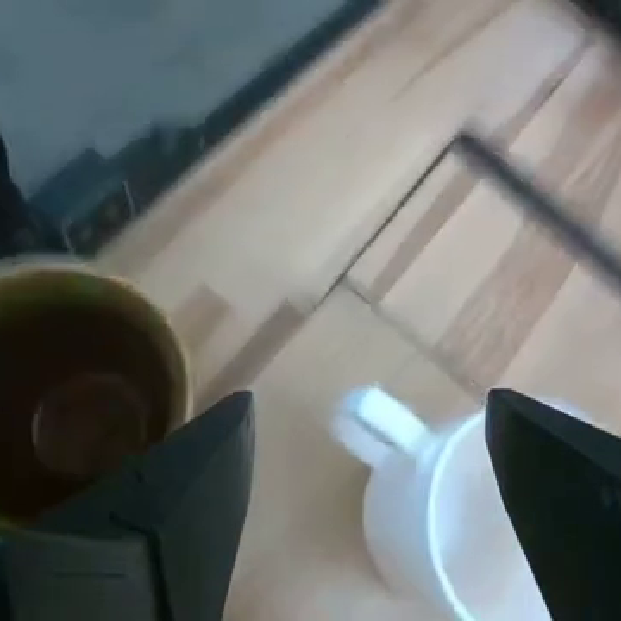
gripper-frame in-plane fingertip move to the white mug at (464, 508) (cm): right: 4, then down: 8
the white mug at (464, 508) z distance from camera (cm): 20
